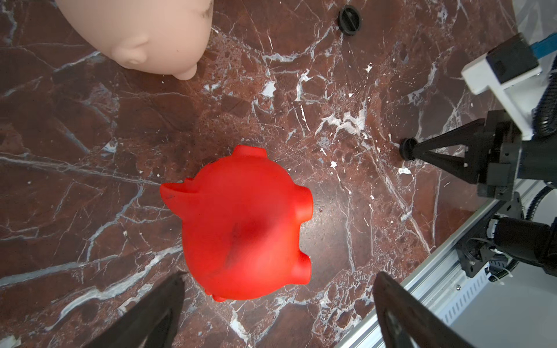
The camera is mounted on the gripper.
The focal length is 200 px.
Input: Measure the width of the red piggy bank from the image.
[A] 3.3 cm [B] 10.1 cm [C] 4.8 cm [D] 7.0 cm
Output: B
Input: Looking at this photo, what's the depth of the red piggy bank?
[A] 13.0 cm [B] 6.5 cm [C] 26.3 cm
Output: A
